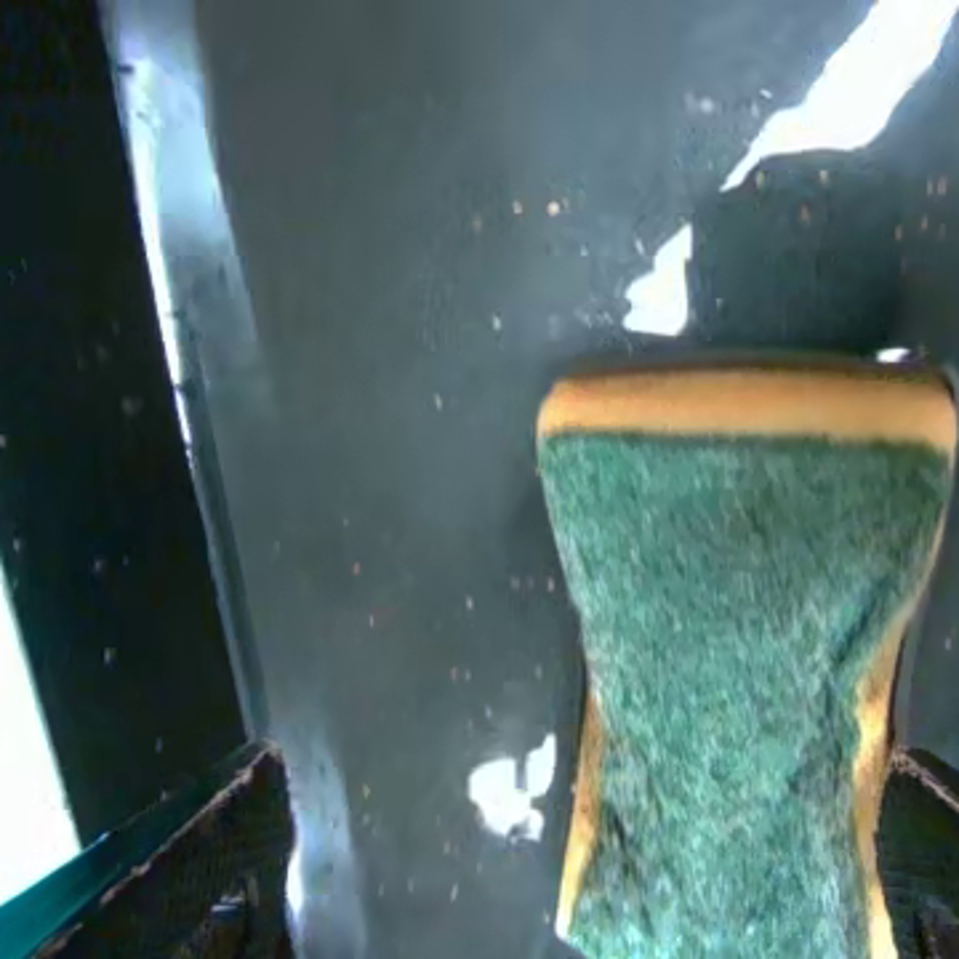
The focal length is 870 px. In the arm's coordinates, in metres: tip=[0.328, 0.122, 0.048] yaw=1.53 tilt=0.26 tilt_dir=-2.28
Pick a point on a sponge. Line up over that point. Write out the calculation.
Sponge: pixel (744, 478)
Where the gripper would land: (618, 682)
Offset right in the picture ≈ 0.015 m
Offset up in the picture ≈ 0.031 m
Picture right, in the arm's axes = (cos(yaw), sin(yaw)) = (cos(1.53), sin(1.53)) = (0.041, 0.999)
Picture up, in the arm's axes = (-sin(yaw), cos(yaw)) = (-0.999, 0.041)
Move = offset right × picture right + offset up × picture up = 0.015 × (0.041, 0.999) + 0.031 × (-0.999, 0.041) = (-0.030, 0.016) m
Goal = tip + move = (0.328, 0.122) + (-0.030, 0.016) = (0.298, 0.138) m
Length of the move = √((-0.030)² + 0.016²) = 0.034 m
Lined up before the move (within 0.02 m)? 0.034 ≥ 0.02, so no
